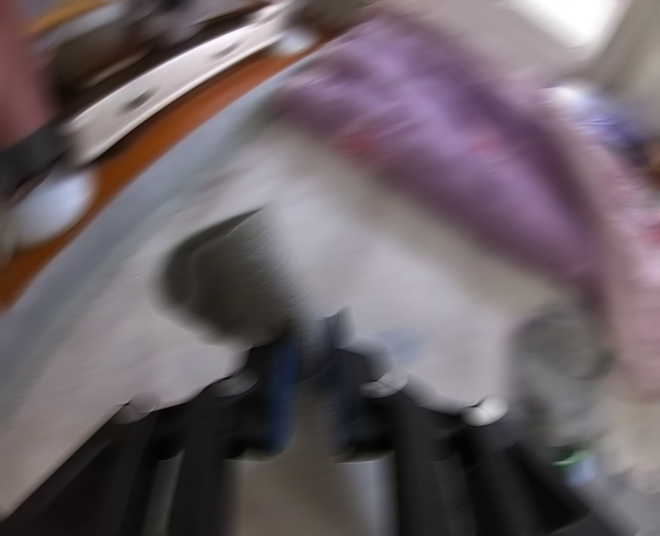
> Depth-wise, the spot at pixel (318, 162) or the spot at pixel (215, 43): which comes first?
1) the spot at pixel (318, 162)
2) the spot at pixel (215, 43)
1
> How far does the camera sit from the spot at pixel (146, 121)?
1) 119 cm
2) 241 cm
1
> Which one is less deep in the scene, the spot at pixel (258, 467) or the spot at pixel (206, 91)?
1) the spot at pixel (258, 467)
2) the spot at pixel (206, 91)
1
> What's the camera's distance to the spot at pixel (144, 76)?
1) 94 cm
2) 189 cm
1
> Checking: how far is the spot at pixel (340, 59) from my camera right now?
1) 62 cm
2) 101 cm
1
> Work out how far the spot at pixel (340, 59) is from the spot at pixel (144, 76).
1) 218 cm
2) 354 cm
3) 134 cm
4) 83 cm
4
